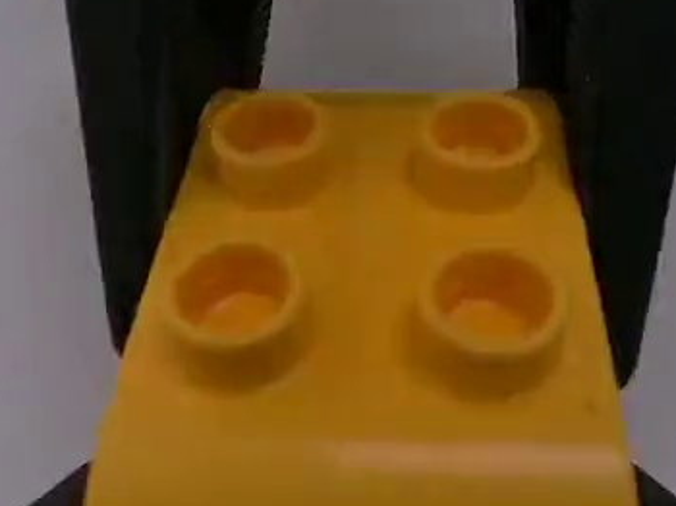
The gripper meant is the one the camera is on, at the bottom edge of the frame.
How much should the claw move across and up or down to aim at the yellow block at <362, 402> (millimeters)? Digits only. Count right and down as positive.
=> +0, -40
